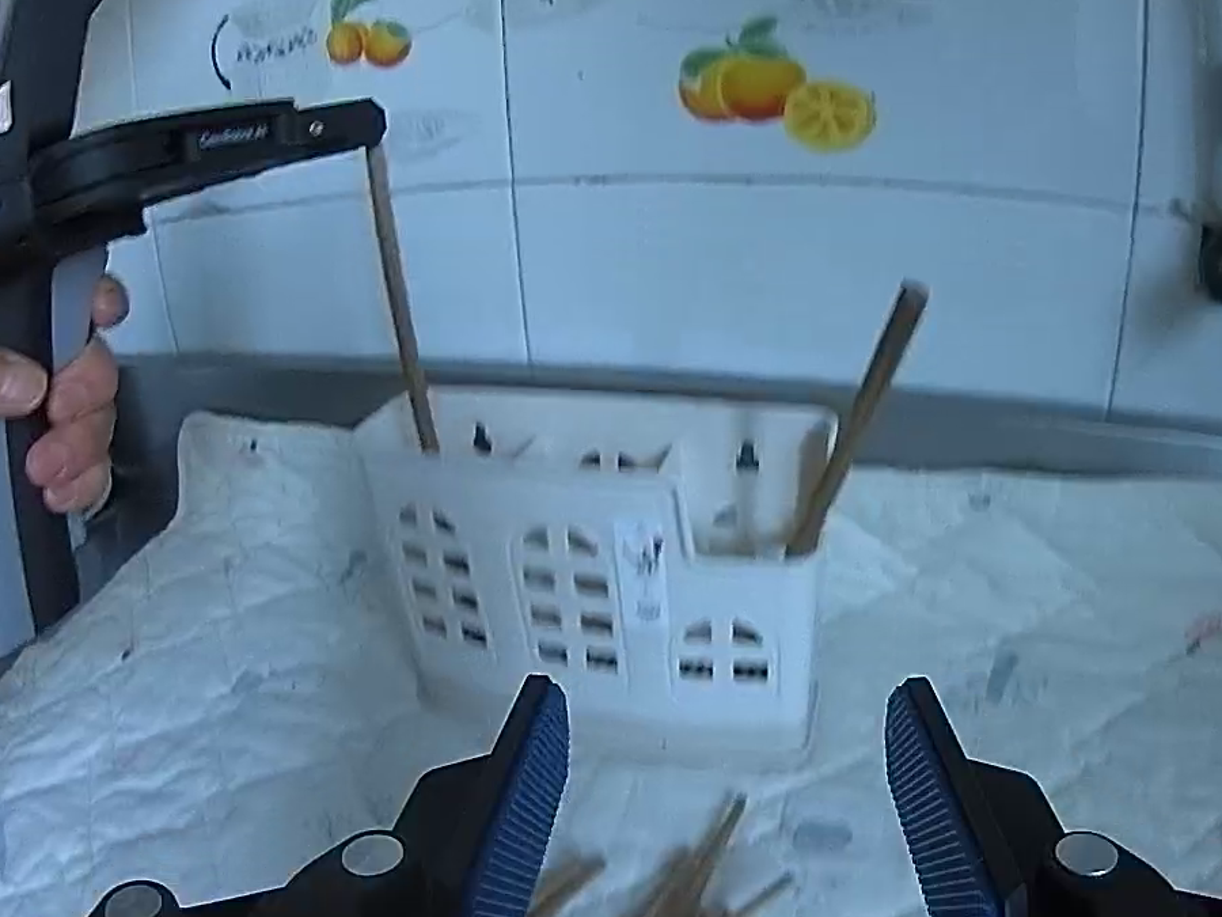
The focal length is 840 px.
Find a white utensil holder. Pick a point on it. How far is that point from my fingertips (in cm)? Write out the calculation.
Where the fingertips would meet: at (725, 719), depth ≈ 12.9 cm
White utensil holder: at (598, 541), depth ≈ 30.9 cm
Ahead = object depth - fingertip depth = 30.9 - 12.9 = 18.0 cm
Right of the fingertips ≈ -4.6 cm
Down from the fingertips ≈ -1.7 cm
Distance = sqrt(ahead^2 + right^2 + down^2) = sqrt(18.0^2 + (-4.6)^2 + (-1.7)^2) = 18.7 cm
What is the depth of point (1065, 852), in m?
0.075
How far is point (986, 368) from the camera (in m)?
0.421
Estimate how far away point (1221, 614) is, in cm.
40.2
